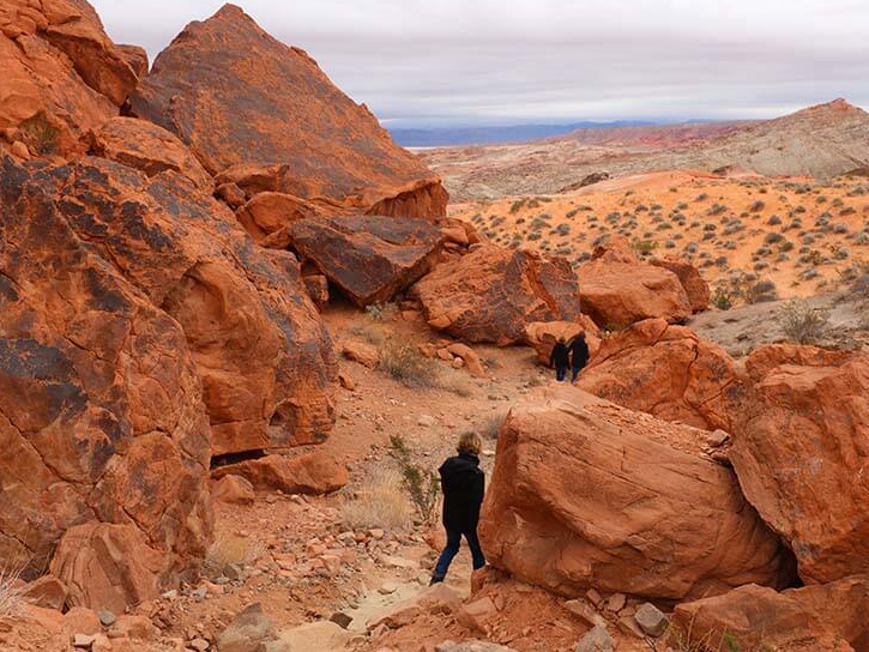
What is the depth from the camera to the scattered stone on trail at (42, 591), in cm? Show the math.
Opposite edges: (22, 593), (67, 593)
True size across the view: about 31.0 cm
Size in the image = 67 - 22 = 45 px
Focal length: about 880 px
Depth = focal length * true size / size in the image = 880 * 31.0 / 45 = 606.2 cm
